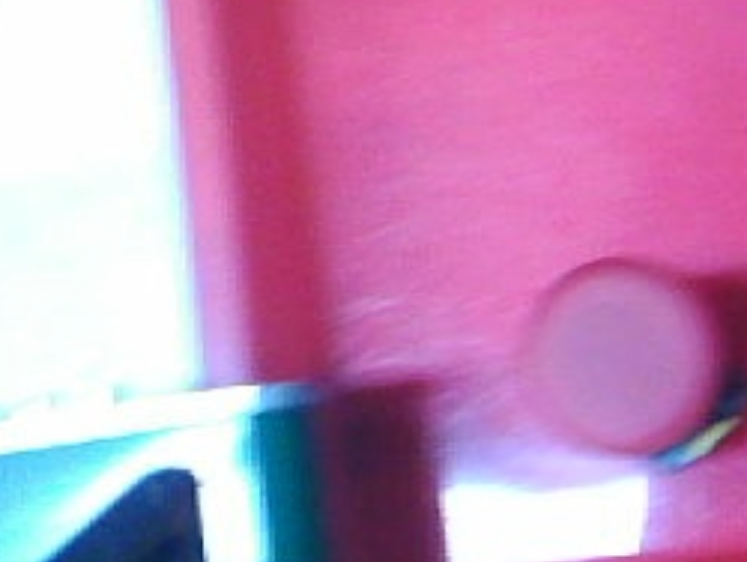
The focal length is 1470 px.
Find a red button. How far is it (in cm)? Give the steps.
Pixel: (622, 360)
Edges: (533, 326), (720, 388)
Apparent size = sqrt((720 - 533)^2 + (388 - 326)^2) = 197 px
Real size: about 3.7 cm
Depth = focal length * real size / apparent size = 1470 * 3.7 / 197 = 27.6 cm
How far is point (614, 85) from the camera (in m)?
0.36
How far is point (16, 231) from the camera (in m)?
0.38
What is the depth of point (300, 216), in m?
0.35
